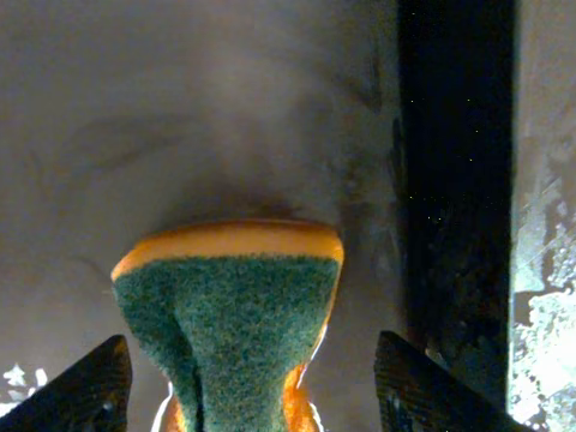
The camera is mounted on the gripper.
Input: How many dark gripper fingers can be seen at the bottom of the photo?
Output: There are two dark gripper fingers.
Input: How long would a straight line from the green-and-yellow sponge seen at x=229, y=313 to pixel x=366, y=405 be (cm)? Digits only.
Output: 6
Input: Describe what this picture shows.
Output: A green and orange sponge-like object sits on a dull grey-brown surface between two dark, blurry gripper fingers, with a black strip to the right.
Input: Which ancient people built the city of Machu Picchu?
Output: Machu Picchu was built by the Inca.
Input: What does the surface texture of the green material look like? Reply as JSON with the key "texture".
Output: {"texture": "rough and speckled"}
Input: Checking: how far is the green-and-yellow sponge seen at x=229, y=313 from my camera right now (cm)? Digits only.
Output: 10
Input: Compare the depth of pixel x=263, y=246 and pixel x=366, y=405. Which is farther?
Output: pixel x=366, y=405
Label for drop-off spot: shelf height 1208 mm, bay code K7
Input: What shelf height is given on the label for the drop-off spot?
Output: The shelf height given is 1208 mm.
